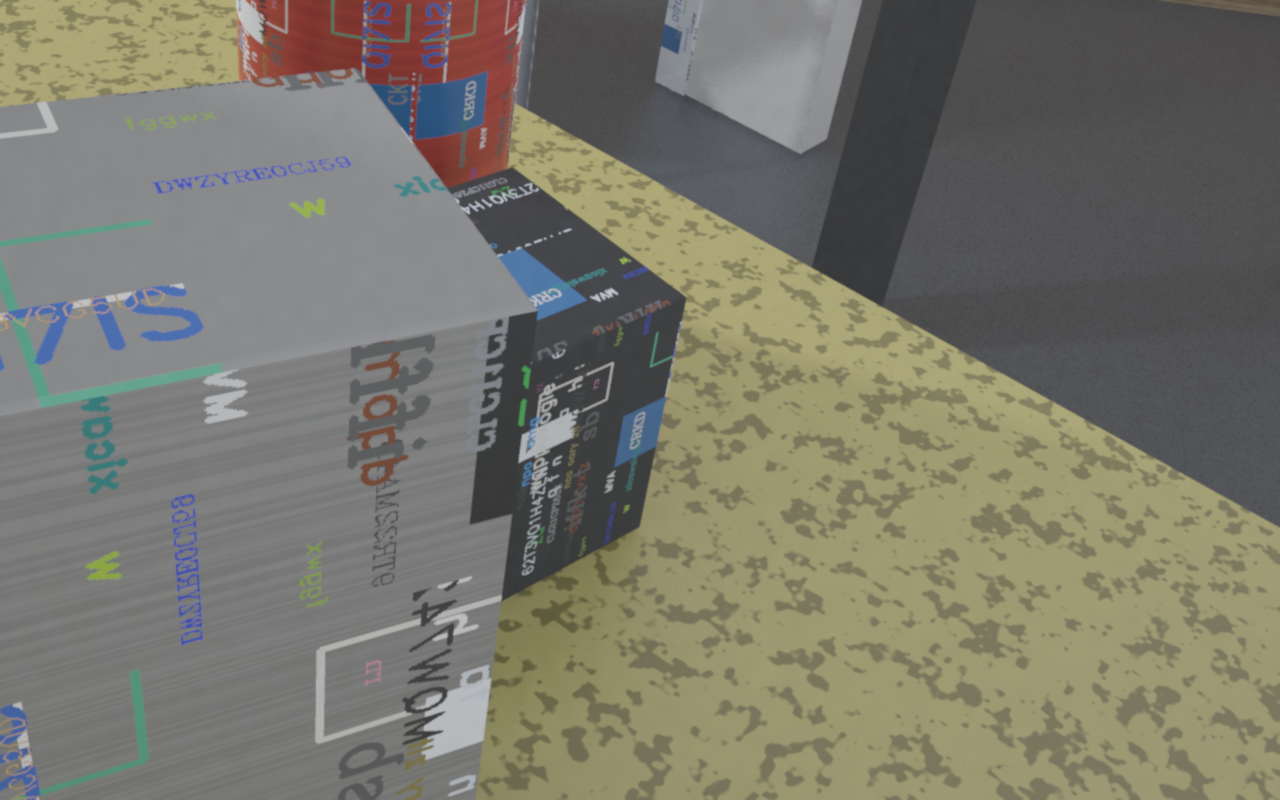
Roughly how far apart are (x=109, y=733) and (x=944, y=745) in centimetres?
22.8

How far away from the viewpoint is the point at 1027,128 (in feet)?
8.762

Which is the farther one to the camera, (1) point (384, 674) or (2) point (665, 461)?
(2) point (665, 461)

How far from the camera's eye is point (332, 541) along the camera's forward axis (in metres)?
0.184

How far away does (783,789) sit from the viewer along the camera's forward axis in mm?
344

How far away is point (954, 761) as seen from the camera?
1.173 feet

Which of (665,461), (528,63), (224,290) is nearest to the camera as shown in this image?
(224,290)

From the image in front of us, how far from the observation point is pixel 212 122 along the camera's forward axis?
0.645 ft

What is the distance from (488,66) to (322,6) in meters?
0.046

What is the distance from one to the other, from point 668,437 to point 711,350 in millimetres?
47

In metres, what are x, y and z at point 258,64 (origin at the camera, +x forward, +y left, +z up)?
(0.383, 0.099, 0.087)

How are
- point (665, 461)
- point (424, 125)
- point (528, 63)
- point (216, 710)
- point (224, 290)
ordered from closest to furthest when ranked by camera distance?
point (224, 290) < point (216, 710) < point (424, 125) < point (665, 461) < point (528, 63)

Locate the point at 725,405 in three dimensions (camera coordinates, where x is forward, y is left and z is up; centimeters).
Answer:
(45.0, -2.6, -0.2)

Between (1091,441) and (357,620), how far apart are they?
12.65 inches

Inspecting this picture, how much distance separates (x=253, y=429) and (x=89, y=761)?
0.054 m

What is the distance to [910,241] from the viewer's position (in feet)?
7.588

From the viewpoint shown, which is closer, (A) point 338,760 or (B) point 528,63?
(A) point 338,760

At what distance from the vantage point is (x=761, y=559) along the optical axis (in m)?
0.401

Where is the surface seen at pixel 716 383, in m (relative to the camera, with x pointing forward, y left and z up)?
(0.458, -0.024, 0.005)

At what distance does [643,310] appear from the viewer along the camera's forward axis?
13.63 inches

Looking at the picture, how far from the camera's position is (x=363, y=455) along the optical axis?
0.177 metres

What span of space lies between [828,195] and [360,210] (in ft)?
7.367

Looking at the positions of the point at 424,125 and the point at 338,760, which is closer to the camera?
the point at 338,760
